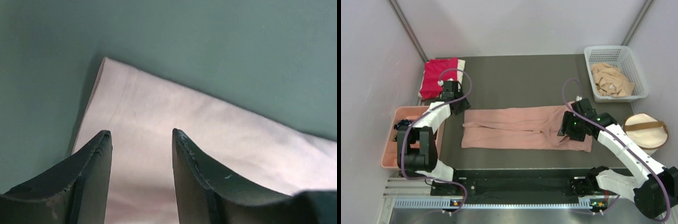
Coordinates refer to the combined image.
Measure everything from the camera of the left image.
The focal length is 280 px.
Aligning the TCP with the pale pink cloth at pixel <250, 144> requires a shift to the right.
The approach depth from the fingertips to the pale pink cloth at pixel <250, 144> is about 0.053 m.
